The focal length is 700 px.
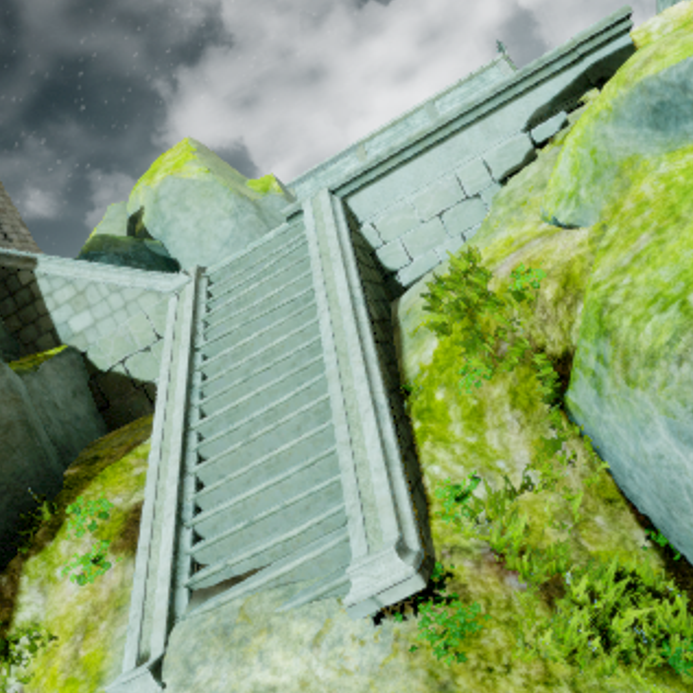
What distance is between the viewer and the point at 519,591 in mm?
5592

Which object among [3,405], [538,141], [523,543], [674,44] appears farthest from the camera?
[538,141]

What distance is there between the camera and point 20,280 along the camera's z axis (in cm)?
1261

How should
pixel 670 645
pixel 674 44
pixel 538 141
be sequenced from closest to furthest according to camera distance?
pixel 670 645 < pixel 674 44 < pixel 538 141

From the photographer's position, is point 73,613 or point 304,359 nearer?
point 73,613

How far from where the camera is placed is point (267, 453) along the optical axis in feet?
27.4

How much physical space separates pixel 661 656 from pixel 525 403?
293cm

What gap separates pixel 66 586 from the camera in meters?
8.21

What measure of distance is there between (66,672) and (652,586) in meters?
5.81

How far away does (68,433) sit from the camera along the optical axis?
11027mm

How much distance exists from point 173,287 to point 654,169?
763 centimetres

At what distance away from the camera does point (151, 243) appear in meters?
20.7

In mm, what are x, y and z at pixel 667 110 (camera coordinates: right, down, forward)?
(3629, -2641, 7623)

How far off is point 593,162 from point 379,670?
620 centimetres

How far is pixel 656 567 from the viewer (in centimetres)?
573

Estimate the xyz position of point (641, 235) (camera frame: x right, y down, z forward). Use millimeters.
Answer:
(2970, -1112, 6739)

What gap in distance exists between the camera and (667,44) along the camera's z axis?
25.9 feet

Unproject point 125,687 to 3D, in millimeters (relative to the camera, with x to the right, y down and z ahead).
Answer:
(-1957, 3110, 6483)

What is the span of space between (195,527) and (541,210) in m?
5.81

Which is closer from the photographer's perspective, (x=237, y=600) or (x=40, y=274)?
(x=237, y=600)

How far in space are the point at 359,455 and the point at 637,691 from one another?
3.36 metres

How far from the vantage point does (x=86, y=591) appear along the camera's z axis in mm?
8066

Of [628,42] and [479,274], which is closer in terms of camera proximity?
[479,274]
